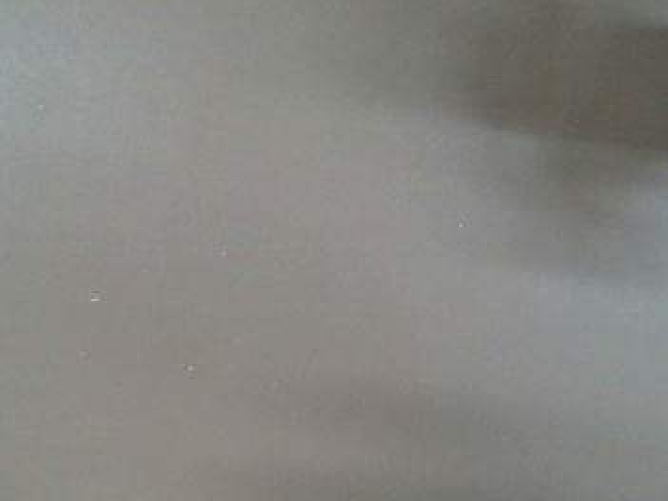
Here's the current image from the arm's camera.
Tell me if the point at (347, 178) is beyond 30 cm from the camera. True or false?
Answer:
True.
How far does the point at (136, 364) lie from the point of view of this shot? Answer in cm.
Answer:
54.2 cm.
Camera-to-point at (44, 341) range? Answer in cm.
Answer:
52.8 cm.
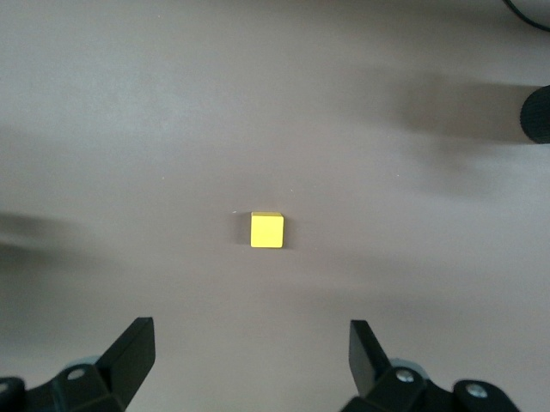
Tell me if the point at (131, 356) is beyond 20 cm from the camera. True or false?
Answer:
False.
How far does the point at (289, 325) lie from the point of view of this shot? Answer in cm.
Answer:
58.6 cm.
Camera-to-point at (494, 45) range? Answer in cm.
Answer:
54.3 cm.
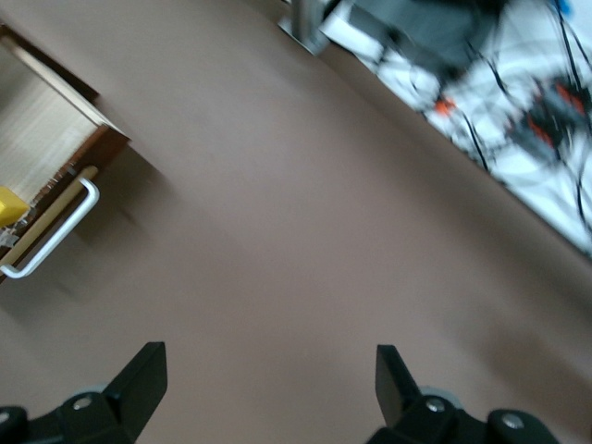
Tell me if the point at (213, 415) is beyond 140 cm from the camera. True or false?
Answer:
False.
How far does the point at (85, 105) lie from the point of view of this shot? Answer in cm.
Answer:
51.0 cm.
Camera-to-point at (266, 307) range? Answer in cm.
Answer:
62.0 cm.
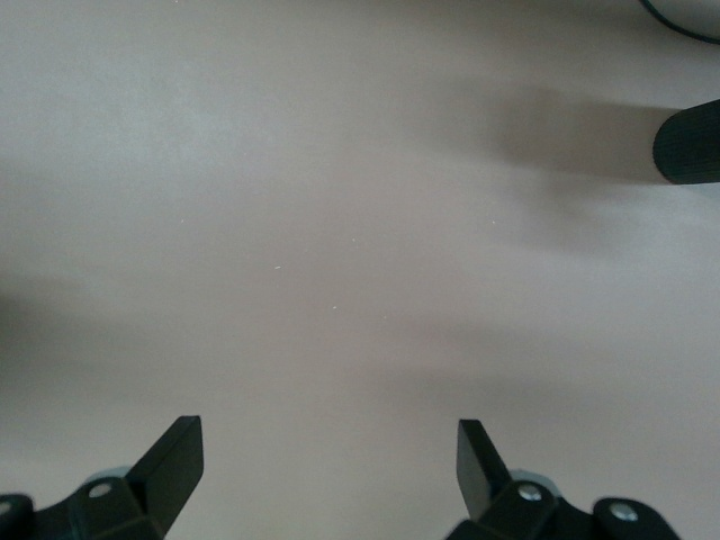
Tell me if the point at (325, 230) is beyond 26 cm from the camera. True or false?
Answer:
True.
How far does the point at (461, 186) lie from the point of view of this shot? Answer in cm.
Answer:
55.3 cm.
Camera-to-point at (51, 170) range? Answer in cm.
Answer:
52.5 cm.
